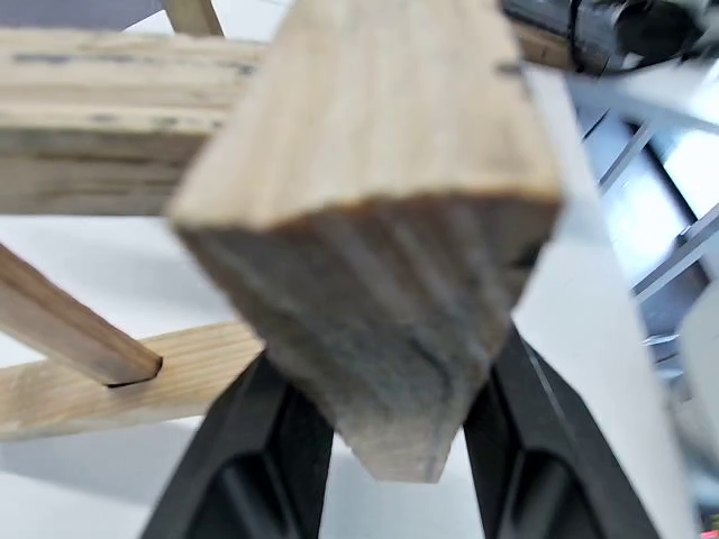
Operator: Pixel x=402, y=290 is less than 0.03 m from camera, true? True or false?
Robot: False
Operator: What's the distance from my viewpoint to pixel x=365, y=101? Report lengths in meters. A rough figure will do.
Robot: Roughly 0.04 m
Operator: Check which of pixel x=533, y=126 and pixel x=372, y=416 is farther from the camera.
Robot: Pixel x=372, y=416
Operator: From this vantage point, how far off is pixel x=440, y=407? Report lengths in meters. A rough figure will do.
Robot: Roughly 0.06 m
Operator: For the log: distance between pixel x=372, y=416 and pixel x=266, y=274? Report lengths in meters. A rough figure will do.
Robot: Roughly 0.04 m
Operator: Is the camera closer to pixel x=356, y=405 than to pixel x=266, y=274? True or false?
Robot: False
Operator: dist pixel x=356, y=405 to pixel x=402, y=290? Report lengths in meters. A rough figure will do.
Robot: Roughly 0.03 m
